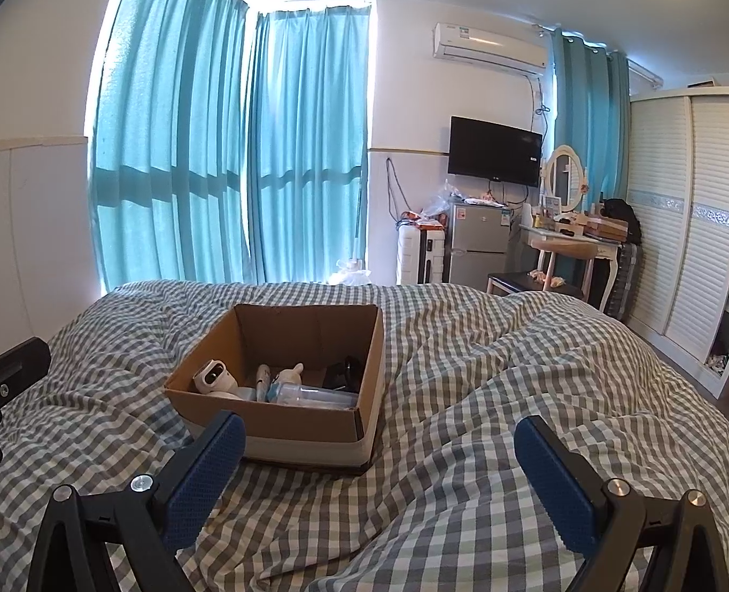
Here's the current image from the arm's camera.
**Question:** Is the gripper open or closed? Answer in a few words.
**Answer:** It is open.

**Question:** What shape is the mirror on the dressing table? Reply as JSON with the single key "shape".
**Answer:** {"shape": "oval"}

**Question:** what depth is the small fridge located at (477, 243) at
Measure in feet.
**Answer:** Close to 6.7 feet.

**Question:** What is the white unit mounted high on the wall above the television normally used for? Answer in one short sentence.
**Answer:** It is an air conditioner, used to cool or heat the room.

